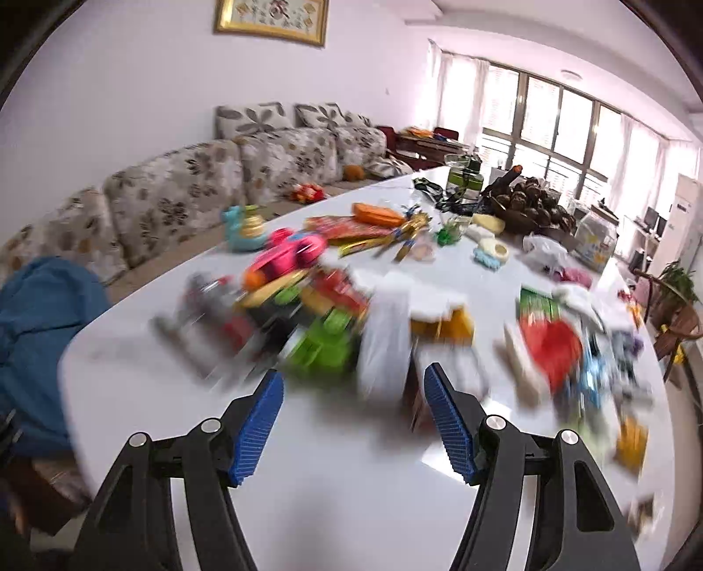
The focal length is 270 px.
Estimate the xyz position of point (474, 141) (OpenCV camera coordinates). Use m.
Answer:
(1.904, -2.583, 3.387)

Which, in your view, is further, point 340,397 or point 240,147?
point 240,147

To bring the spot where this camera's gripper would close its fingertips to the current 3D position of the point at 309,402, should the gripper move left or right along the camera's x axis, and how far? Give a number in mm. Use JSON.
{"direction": "left", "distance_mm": 37}

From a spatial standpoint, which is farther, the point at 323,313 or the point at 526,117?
the point at 526,117

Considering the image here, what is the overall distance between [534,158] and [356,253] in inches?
179.30

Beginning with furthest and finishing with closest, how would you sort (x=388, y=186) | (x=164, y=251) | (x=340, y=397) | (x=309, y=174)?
(x=309, y=174)
(x=164, y=251)
(x=388, y=186)
(x=340, y=397)

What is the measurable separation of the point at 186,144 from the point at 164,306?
1380 millimetres

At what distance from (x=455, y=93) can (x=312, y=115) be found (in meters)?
3.084

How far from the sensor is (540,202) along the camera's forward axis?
464 millimetres

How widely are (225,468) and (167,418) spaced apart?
17.6cm

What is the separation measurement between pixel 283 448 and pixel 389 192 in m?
0.653

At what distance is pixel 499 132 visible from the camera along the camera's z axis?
10.514 ft

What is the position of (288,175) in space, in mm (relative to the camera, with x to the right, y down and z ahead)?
(-419, -833, 1553)

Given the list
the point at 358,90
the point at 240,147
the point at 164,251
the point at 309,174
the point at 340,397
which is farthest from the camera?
the point at 358,90

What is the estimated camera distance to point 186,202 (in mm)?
1066

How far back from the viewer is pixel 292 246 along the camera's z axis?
1.072 feet

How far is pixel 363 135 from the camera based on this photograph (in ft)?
6.591

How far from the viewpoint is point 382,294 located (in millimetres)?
223

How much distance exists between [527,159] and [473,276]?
4458 millimetres

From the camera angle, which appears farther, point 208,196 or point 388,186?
point 208,196

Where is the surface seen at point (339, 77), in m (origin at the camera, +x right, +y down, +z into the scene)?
(-0.124, -1.942, 1.689)

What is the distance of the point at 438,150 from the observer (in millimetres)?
2596

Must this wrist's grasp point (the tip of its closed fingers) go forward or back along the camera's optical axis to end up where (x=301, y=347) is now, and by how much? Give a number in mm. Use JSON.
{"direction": "forward", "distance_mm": 77}

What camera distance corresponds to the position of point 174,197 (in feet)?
3.290

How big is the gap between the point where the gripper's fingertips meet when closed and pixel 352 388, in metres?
0.098

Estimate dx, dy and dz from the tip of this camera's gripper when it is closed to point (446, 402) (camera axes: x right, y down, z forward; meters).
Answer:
(0.032, -0.002, -0.041)

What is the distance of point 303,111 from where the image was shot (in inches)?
61.42
